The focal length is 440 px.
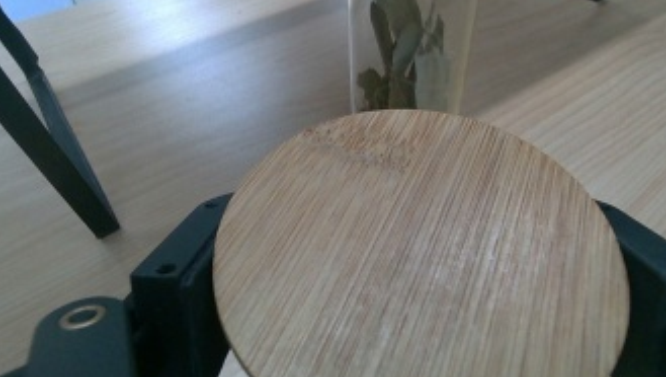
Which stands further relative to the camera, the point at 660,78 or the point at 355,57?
the point at 660,78

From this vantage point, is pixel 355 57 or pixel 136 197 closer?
pixel 355 57

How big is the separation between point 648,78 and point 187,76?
36.1 cm

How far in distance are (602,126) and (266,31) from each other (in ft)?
0.929

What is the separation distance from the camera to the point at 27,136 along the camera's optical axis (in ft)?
0.647

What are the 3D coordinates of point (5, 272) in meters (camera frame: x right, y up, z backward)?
(-0.175, -0.045, -0.246)

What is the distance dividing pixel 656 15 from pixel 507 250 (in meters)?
0.448

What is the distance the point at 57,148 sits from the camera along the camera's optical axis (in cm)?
20.7

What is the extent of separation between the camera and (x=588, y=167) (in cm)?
26.7

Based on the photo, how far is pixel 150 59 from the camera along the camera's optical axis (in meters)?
0.374

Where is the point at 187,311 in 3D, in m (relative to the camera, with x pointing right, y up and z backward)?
(-0.022, -0.019, -0.068)

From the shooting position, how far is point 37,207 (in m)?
0.275

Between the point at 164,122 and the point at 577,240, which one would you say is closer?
the point at 577,240

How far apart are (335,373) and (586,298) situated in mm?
38

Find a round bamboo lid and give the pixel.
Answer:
(411, 201)

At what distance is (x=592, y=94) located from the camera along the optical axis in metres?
0.314

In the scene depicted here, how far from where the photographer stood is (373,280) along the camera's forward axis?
0.213ft

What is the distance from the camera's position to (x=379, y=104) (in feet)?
0.777
